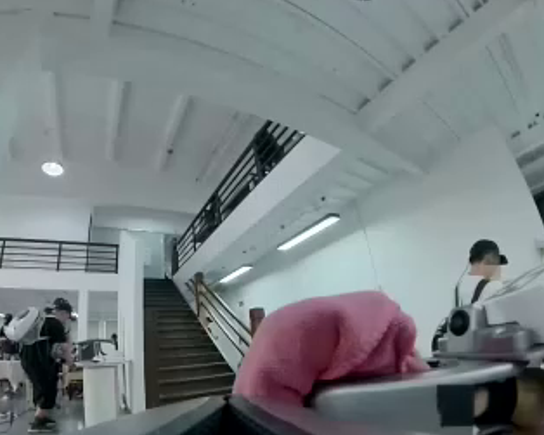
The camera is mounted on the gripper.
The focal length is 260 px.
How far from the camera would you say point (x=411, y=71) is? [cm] Its depth is about 187.2 cm.
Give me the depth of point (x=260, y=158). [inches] Roughly 155.1 in from the viewpoint.
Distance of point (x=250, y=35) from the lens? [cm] I'd estimate 156.9 cm.
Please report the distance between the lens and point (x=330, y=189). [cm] Point (x=330, y=189) sits about 338.7 cm away.
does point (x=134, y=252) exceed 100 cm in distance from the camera yes
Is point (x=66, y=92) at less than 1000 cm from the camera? yes
